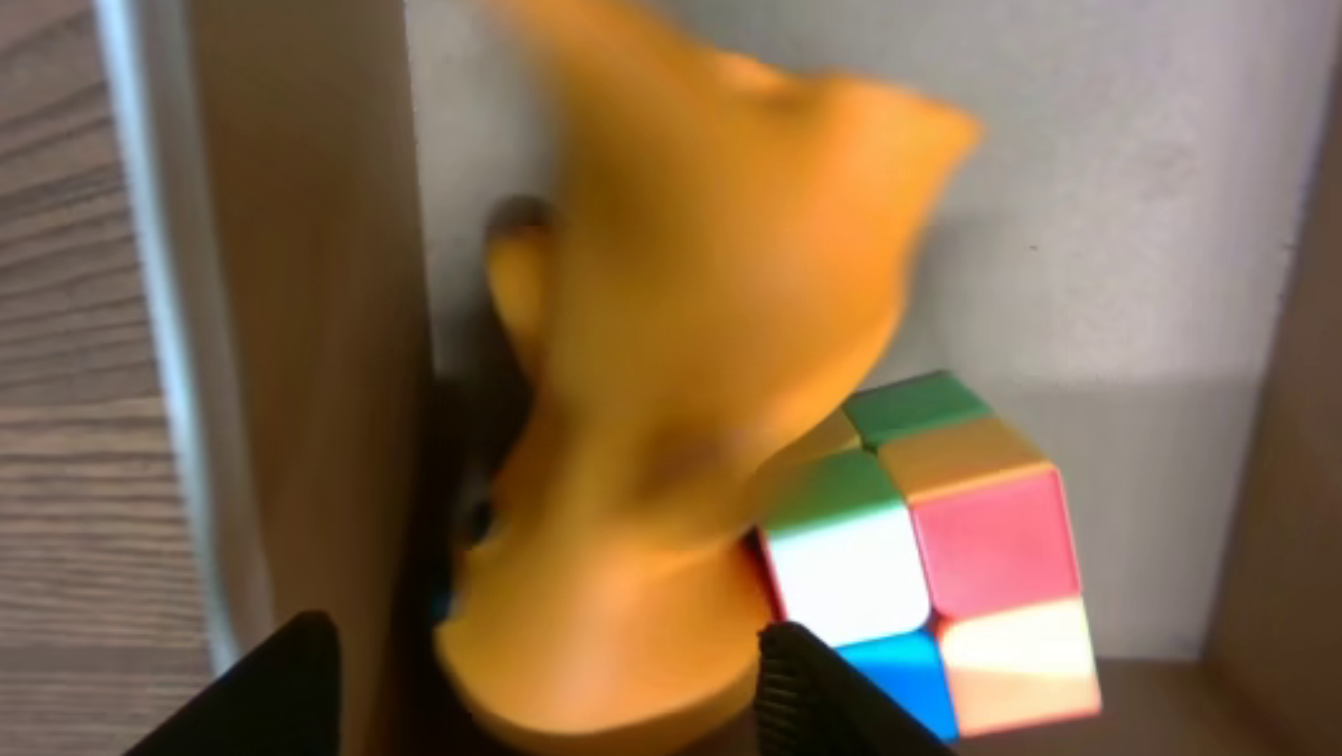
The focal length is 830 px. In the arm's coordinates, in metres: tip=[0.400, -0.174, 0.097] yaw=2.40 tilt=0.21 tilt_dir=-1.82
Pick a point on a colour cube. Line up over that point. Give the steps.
Colour cube: pixel (917, 534)
Spot straight below the gripper: (575, 500)
Offset right in the picture ≈ 0.057 m
Offset up in the picture ≈ -0.006 m
Picture right, in the arm's axes = (cos(yaw), sin(yaw)) = (cos(2.40), sin(2.40)) = (-0.737, 0.675)
Picture up, in the arm's axes = (-sin(yaw), cos(yaw)) = (-0.675, -0.737)
Move = offset right × picture right + offset up × picture up = 0.057 × (-0.737, 0.675) + (-0.006) × (-0.675, -0.737) = (-0.038, 0.043) m
Goal = tip + move = (0.400, -0.174) + (-0.038, 0.043) = (0.362, -0.131) m
Distance to move = √((-0.038)² + 0.043²) = 0.057 m
Lined up before the move (within 0.02 m)? 0.057 ≥ 0.02, so no
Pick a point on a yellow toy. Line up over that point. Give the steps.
Yellow toy: pixel (701, 295)
Spot straight below the gripper: (575, 500)
Offset right in the picture ≈ 0.019 m
Offset up in the picture ≈ 0.036 m
Picture right, in the arm's axes = (cos(yaw), sin(yaw)) = (cos(2.40), sin(2.40)) = (-0.737, 0.675)
Picture up, in the arm's axes = (-sin(yaw), cos(yaw)) = (-0.675, -0.737)
Move = offset right × picture right + offset up × picture up = 0.019 × (-0.737, 0.675) + 0.036 × (-0.675, -0.737) = (-0.038, -0.014) m
Goal = tip + move = (0.400, -0.174) + (-0.038, -0.014) = (0.362, -0.188) m
Distance to move = √((-0.038)² + (-0.014)²) = 0.040 m
Lined up before the move (within 0.02 m)? 0.040 ≥ 0.02, so no
